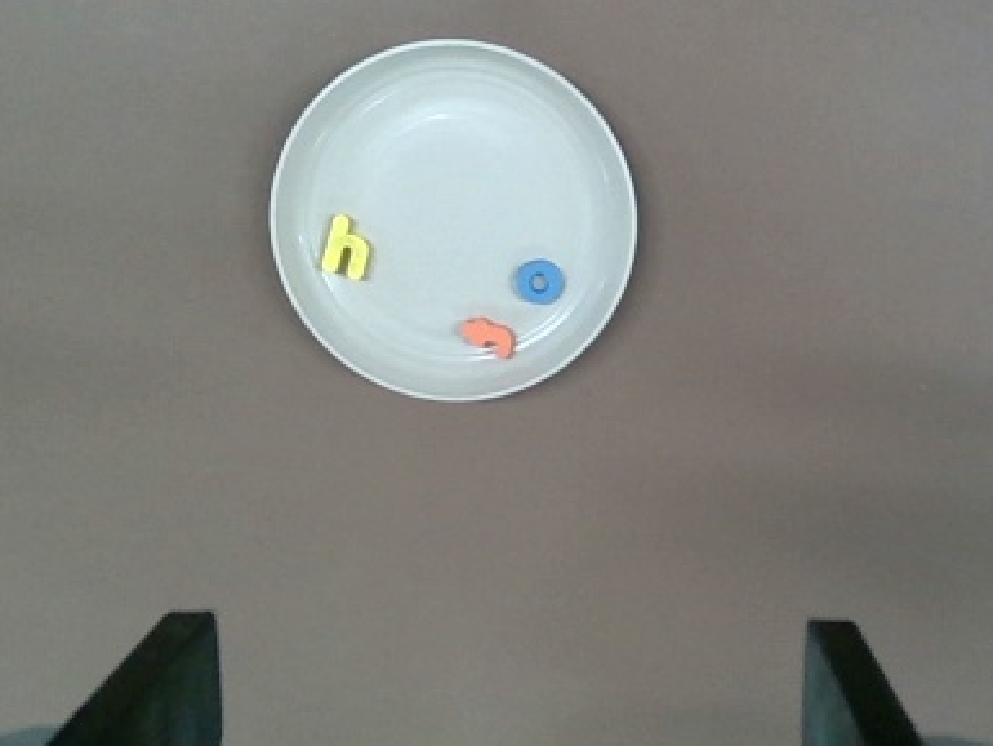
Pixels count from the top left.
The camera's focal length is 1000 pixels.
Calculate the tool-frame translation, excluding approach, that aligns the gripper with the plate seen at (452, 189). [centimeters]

Go 6.0 cm to the left and 6.2 cm up.

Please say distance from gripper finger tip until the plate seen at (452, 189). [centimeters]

41.5 cm away.

